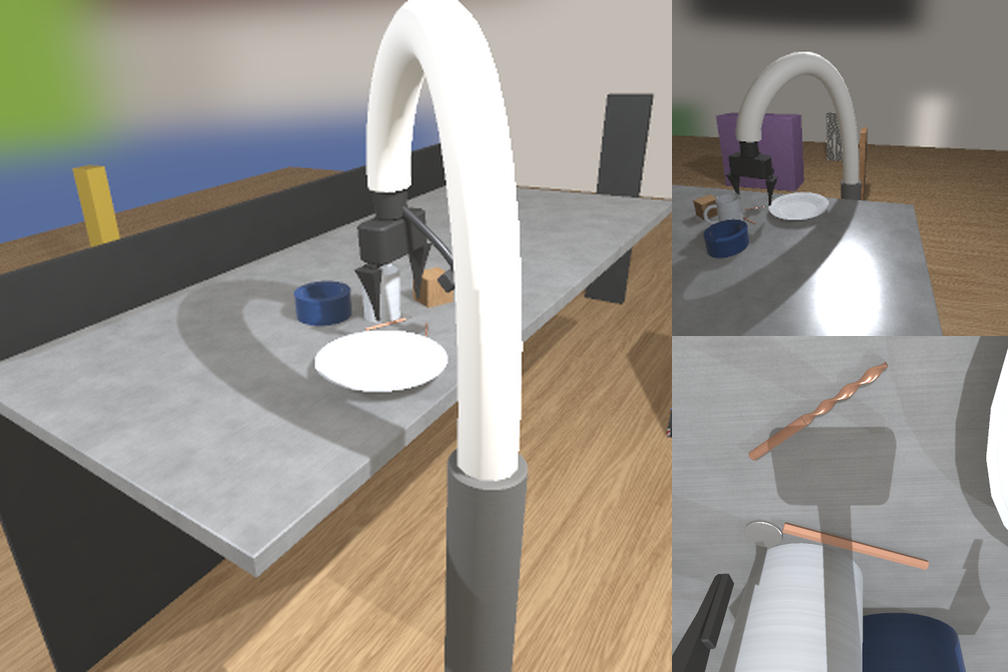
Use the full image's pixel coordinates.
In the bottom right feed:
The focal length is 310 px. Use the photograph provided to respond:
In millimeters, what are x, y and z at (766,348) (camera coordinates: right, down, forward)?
(-24, -50, 103)

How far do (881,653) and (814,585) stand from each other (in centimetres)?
8.3

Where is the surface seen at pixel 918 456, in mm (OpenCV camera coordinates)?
(32, -19, 128)

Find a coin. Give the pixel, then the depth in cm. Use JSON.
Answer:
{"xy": [763, 533], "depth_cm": 16.4}

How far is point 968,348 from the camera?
3.87 inches

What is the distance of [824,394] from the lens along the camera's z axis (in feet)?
0.368

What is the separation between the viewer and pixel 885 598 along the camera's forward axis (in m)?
0.205

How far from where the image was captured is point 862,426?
12.0cm

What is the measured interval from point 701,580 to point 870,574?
0.106m

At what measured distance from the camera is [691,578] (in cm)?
20.1

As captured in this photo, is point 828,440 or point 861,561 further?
point 861,561

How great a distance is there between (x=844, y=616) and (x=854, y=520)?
47 millimetres

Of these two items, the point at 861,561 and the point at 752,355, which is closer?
the point at 752,355

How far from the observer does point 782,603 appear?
14.5 cm

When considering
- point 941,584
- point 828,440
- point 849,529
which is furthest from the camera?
point 941,584

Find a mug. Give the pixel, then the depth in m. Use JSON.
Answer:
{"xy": [799, 613], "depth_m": 0.142}

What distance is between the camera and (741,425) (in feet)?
0.404

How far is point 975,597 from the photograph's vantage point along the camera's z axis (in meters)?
0.199

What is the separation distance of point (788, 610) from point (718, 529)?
58 mm
